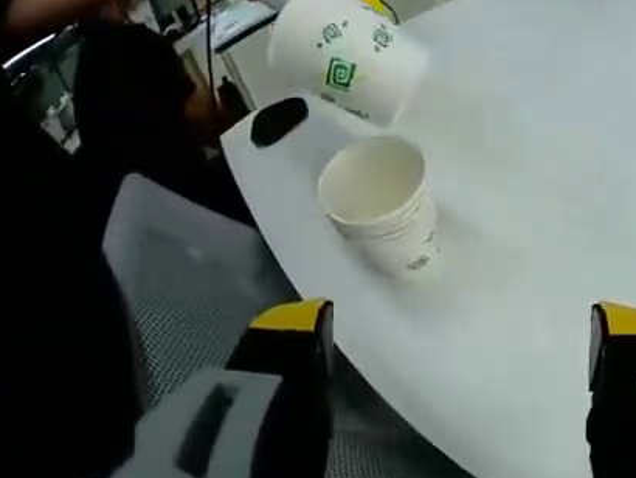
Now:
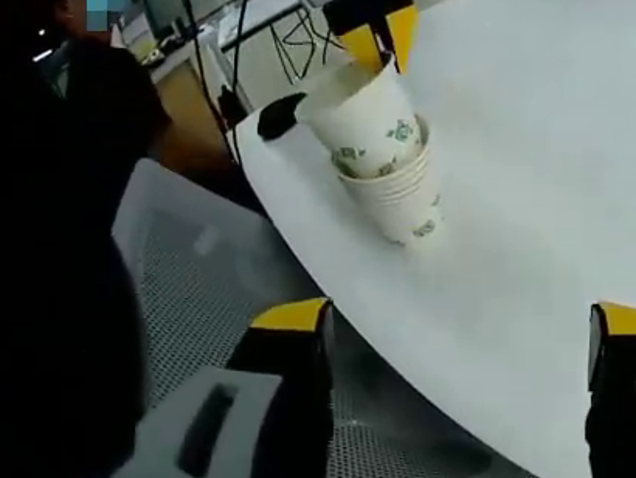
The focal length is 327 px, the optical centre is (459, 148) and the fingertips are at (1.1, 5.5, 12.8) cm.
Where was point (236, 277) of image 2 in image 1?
[225, 294]
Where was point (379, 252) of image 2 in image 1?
[371, 278]
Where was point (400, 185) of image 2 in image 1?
[394, 218]
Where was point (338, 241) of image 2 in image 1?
[329, 261]
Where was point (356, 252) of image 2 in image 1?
[347, 273]
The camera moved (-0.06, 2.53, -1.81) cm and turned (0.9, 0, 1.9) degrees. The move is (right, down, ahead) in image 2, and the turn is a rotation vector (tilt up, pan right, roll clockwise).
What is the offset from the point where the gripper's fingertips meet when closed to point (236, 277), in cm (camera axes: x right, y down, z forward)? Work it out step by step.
Same point in image 1: (225, 294)
Lens distortion: too large to triangulate
Estimated depth ≈ 23.4 cm
Right of the camera ≈ -20.6 cm
Down from the camera ≈ 11.9 cm
Offset = (right, down, depth) - fingertips = (-20.6, 11.9, 23.4) - (1.1, 5.5, 12.8) = (-21.7, 6.4, 10.6) cm
If I closed now, would that point be between the fingertips? no
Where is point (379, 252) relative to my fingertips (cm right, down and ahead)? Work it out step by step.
Same point in image 1: (371, 278)
Lens distortion: too large to triangulate
Estimated depth ≈ 28.2 cm
Right of the camera ≈ -7.3 cm
Down from the camera ≈ 9.5 cm
Offset = (right, down, depth) - fingertips = (-7.3, 9.5, 28.2) - (1.1, 5.5, 12.8) = (-8.4, 4.0, 15.4) cm
If I closed now, would that point be between the fingertips? no
